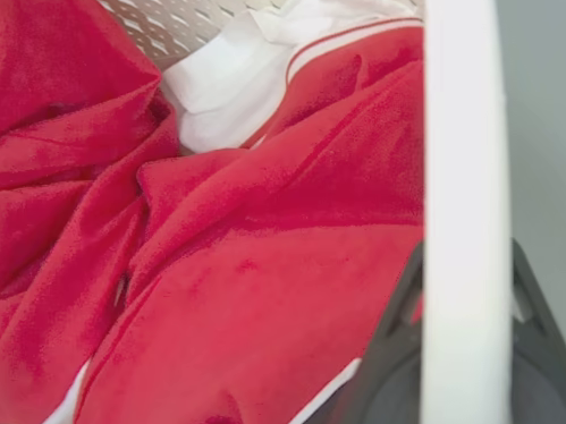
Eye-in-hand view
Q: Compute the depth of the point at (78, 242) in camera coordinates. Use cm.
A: ~22.9 cm
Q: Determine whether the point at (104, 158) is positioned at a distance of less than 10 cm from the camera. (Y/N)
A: N
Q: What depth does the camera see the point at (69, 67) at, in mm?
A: ~235 mm
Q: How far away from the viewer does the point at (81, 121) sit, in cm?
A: ~23.8 cm
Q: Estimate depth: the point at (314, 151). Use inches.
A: ~7.1 in
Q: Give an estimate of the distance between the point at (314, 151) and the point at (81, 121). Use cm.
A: ~10.3 cm
